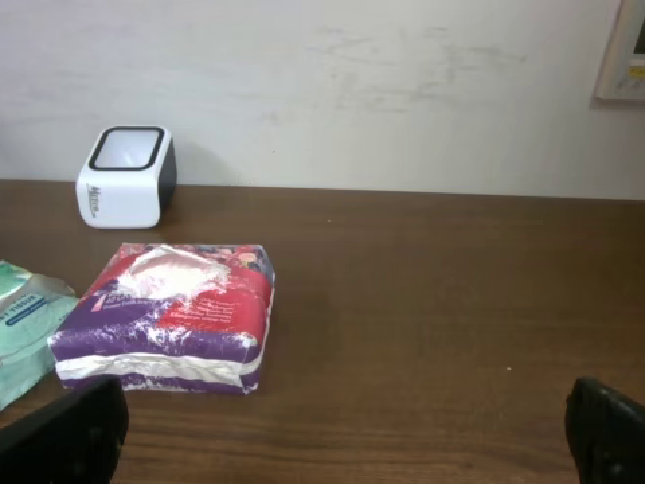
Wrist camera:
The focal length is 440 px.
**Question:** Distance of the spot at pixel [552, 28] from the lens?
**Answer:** Roughly 20.4 inches.

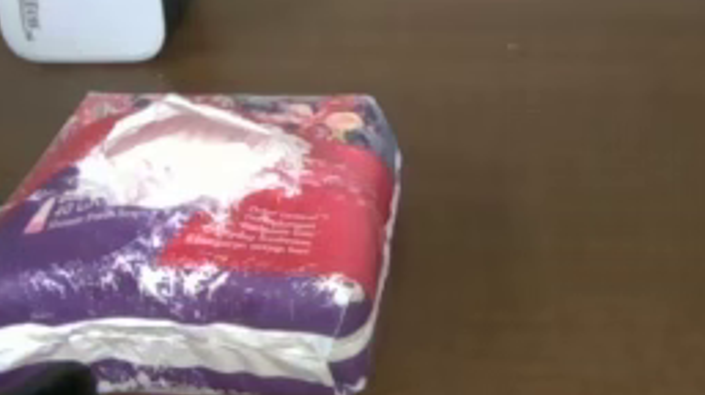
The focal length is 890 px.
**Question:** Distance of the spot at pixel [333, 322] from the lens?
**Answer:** Roughly 11.7 inches.

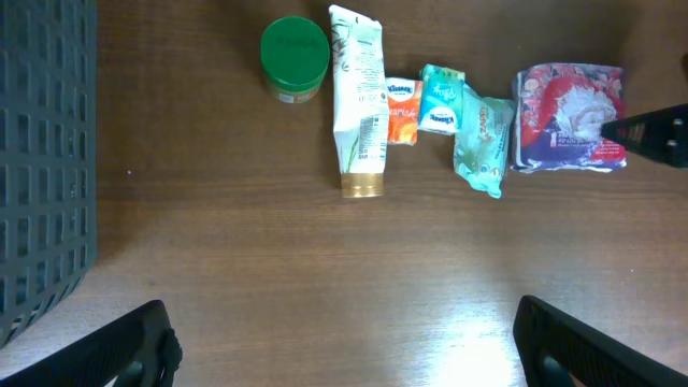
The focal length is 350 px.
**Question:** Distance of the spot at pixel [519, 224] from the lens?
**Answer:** Roughly 18.3 inches.

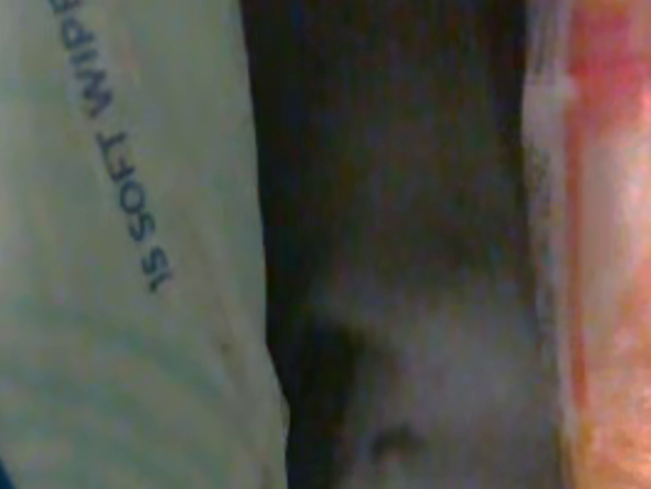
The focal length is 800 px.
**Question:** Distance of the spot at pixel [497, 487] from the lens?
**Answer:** Roughly 4.2 inches.

